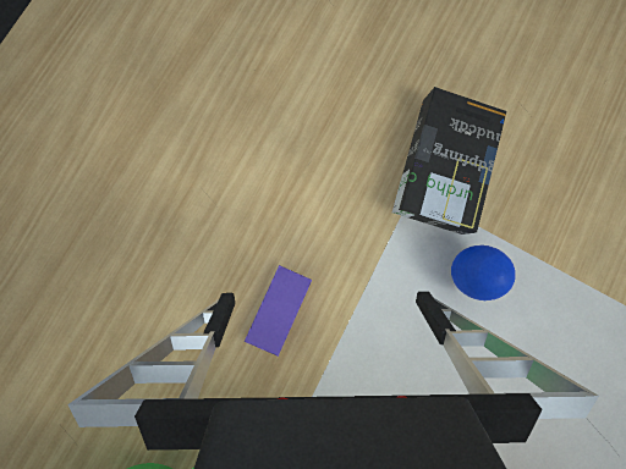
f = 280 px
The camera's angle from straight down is 6 degrees.
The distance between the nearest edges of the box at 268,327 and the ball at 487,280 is 9.3 centimeters.
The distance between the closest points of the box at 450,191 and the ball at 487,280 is 0.8 centimeters.
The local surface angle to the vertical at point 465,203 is 90 degrees.
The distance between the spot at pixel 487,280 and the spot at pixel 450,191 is 6.0 centimeters.
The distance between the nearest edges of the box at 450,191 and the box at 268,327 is 7.4 centimeters.
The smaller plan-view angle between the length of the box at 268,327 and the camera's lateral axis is 66 degrees.
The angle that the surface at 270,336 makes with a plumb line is 90 degrees.
